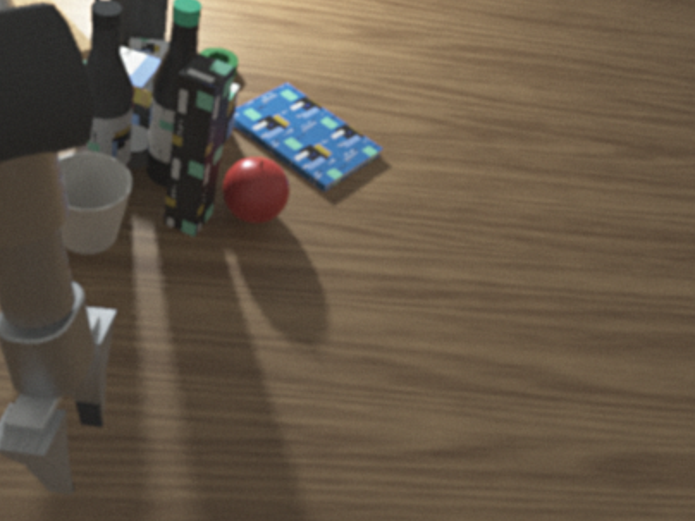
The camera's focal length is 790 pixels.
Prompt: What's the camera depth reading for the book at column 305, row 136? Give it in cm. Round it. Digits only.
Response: 104

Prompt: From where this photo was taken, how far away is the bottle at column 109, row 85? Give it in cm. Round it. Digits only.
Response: 79

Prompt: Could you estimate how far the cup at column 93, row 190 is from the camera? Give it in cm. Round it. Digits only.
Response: 85

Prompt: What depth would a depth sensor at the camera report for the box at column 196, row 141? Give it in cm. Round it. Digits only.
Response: 79

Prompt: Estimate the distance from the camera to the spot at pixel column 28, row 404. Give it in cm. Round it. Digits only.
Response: 43

